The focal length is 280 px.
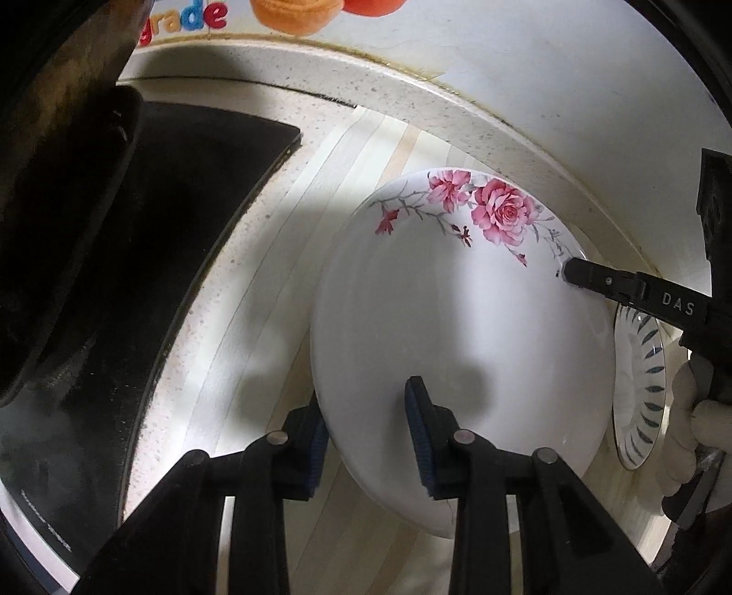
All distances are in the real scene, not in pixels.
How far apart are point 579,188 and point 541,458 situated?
30.0 cm

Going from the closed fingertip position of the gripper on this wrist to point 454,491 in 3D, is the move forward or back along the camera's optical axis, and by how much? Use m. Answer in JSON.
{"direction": "back", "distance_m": 0.066}

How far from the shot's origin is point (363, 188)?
0.195m

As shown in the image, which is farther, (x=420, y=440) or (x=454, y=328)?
(x=454, y=328)

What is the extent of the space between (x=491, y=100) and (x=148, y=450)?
38.4 cm

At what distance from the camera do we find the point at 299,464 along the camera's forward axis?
71 mm

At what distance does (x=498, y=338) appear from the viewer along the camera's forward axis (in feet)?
0.562

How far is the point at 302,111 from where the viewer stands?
8.01 inches

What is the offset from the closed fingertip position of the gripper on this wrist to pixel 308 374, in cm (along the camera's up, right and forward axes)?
(-0.2, -3.4, 2.3)

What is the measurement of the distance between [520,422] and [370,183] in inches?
7.71

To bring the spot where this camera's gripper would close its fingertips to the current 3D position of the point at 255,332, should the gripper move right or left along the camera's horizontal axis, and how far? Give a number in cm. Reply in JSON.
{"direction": "left", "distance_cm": 6.5}

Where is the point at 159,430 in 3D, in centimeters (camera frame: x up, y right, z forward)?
(-7.2, -12.3, 12.1)

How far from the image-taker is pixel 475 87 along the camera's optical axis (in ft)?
0.627

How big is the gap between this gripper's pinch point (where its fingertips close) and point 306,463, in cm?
6.3

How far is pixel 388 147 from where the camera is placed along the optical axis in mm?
213

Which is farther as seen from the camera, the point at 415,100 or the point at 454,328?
the point at 415,100

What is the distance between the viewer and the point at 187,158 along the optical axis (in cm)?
16.4

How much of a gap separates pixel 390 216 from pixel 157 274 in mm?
147

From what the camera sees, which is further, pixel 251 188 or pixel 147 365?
pixel 251 188

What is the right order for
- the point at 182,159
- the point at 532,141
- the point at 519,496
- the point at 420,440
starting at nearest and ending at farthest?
the point at 519,496 → the point at 420,440 → the point at 182,159 → the point at 532,141

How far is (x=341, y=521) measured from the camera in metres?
0.133

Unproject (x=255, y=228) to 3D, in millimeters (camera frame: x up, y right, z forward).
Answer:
(51, -73, 168)

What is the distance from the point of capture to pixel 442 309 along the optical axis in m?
0.168

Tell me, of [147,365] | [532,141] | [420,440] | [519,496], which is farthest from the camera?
[532,141]

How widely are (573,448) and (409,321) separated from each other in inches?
5.32

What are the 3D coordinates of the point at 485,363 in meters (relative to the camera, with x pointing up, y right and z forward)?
(-0.035, 0.072, 0.167)

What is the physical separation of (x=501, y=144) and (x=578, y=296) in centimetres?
17.0
